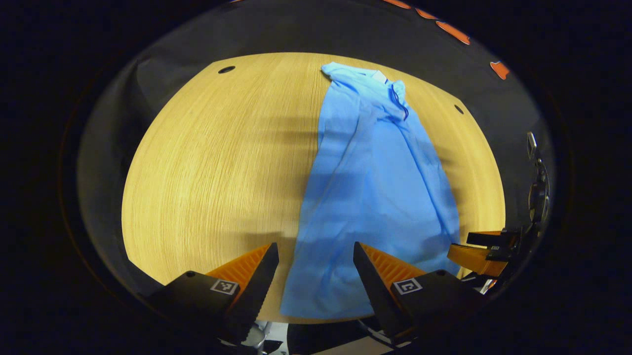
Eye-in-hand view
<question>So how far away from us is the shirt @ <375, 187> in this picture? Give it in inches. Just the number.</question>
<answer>7.8</answer>
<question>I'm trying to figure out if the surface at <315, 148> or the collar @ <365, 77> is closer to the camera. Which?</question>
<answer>surface at <315, 148></answer>
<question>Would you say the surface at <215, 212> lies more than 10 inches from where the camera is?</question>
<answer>No</answer>
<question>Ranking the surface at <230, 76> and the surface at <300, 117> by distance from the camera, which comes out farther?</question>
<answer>surface at <230, 76></answer>
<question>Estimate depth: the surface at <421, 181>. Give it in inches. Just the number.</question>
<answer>8.4</answer>
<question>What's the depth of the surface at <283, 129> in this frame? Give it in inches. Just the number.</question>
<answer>9.2</answer>
